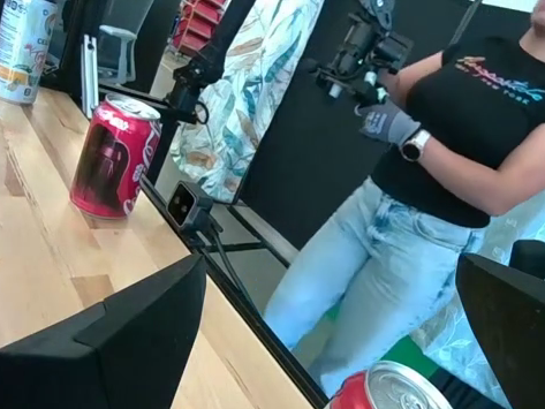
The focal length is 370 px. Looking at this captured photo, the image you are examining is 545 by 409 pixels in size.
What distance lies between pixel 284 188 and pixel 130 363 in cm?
234.6

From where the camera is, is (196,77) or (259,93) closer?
(196,77)

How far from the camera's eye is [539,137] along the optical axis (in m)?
0.605

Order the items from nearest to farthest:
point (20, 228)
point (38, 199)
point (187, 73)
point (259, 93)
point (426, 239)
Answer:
point (20, 228), point (38, 199), point (426, 239), point (187, 73), point (259, 93)

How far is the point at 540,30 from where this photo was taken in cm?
65.7

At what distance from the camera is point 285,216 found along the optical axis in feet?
7.978

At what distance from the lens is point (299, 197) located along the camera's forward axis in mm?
2361

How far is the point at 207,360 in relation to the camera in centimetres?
30.7

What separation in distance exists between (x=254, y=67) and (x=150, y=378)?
7.620ft

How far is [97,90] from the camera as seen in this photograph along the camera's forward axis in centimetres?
65.0

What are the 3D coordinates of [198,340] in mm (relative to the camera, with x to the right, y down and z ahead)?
(-62, 116, 321)

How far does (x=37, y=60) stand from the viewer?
0.567 m

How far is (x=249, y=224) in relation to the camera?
251.5cm

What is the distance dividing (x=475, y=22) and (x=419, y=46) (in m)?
0.263

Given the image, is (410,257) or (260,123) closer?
(410,257)

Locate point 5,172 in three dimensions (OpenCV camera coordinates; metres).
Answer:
(-0.284, -0.034, 0.417)

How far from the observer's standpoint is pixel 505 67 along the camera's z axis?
26.67 inches

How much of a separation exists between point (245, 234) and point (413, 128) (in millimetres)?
1902

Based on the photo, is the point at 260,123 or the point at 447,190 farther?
the point at 260,123

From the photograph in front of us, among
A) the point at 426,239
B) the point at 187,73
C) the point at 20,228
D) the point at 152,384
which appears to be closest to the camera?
the point at 152,384

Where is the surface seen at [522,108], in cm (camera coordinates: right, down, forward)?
(44.7, -17.1, 63.1)

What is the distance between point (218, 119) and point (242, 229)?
0.725 meters

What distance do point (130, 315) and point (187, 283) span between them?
0.022m
